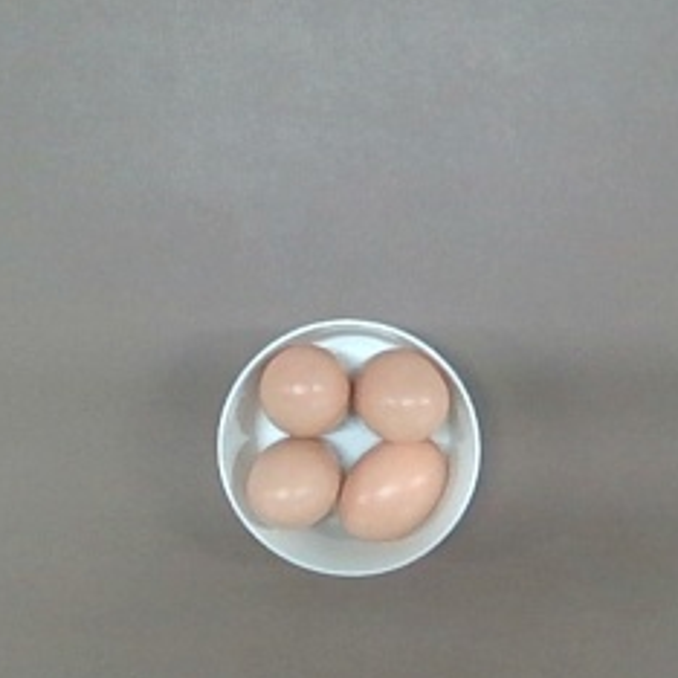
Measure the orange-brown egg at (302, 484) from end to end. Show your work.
Physical size ~ 4.1 cm
Endpoints: (248, 478), (338, 489)
Size in the image = sqrt((338 - 248)**2 + (489 - 478)**2) = 91 px
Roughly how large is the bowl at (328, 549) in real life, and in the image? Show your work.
Physical size ~ 11.9 cm
Endpoints: (218, 447), (479, 447)
Size in the image = 479 - 218 = 261 px
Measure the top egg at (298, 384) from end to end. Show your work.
Physical size ~ 4.1 cm
Endpoints: (273, 358), (338, 424)
Size in the image = sqrt((338 - 273)**2 + (424 - 358)**2) = 93 px
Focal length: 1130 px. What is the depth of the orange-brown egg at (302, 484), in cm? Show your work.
Distance = focal length * physical size / size in the image = 1130 * 4.1 / 91 = 50.9 cm
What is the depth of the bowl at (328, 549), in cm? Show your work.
Distance = focal length * physical size / size in the image = 1130 * 11.9 / 261 = 51.5 cm
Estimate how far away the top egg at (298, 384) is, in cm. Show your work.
Distance = focal length * physical size / size in the image = 1130 * 4.1 / 93 = 49.8 cm
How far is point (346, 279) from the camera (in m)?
0.543
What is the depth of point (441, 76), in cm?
52.9
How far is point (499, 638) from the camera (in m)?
0.569
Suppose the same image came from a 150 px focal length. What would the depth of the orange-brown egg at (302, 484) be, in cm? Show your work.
Distance = focal length * physical size / size in the image = 150 * 4.1 / 91 = 6.8 cm
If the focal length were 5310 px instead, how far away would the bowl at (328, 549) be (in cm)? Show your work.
Distance = focal length * physical size / size in the image = 5310 * 11.9 / 261 = 242.1 cm
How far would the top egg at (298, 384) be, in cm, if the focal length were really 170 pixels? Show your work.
Distance = focal length * physical size / size in the image = 170 * 4.1 / 93 = 7.5 cm
